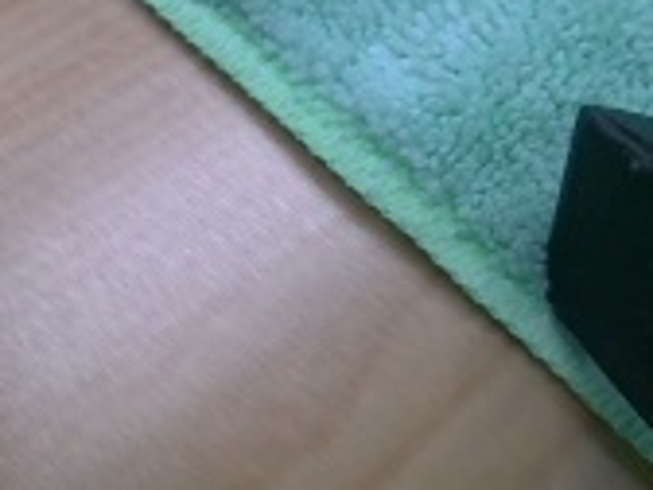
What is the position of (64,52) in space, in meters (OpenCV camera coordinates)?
(-0.036, -0.026, 0.110)

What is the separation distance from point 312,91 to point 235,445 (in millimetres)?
46

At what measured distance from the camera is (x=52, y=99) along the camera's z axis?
0.11 metres

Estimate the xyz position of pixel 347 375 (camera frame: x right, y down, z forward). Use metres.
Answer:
(0.002, 0.015, 0.104)

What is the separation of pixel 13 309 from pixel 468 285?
0.06m

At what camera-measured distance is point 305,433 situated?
10.1cm

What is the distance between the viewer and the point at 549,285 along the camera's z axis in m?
0.11

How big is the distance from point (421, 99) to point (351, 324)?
31 millimetres

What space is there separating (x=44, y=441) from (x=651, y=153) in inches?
2.77

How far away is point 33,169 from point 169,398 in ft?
0.11

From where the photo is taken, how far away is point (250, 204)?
4.24 inches

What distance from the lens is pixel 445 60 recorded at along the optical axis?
0.371 feet

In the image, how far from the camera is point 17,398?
97 mm

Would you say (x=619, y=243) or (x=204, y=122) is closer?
(x=619, y=243)

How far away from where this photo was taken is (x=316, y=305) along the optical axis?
0.346 ft

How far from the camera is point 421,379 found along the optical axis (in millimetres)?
105

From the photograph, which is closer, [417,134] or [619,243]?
[619,243]

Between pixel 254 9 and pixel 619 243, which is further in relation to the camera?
pixel 254 9

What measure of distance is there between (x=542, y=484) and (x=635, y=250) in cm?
3.1

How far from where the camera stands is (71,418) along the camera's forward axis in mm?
98

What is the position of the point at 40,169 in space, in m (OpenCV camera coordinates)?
(-0.037, -0.010, 0.105)
